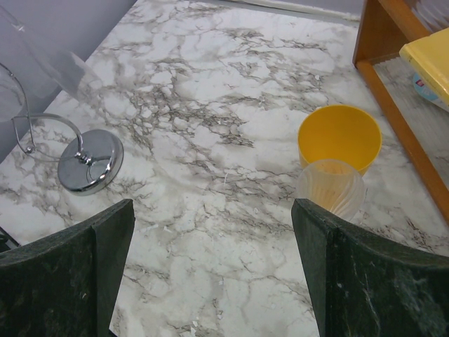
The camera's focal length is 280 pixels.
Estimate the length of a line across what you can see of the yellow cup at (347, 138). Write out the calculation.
Physical size ≈ 8.2 cm
Opposite edges: (298, 133), (381, 143)
Size in the image = √((381 - 298)² + (143 - 133)²) = 84 px
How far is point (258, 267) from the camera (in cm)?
40.9
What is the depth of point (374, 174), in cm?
42.1
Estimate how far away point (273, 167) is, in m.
0.47
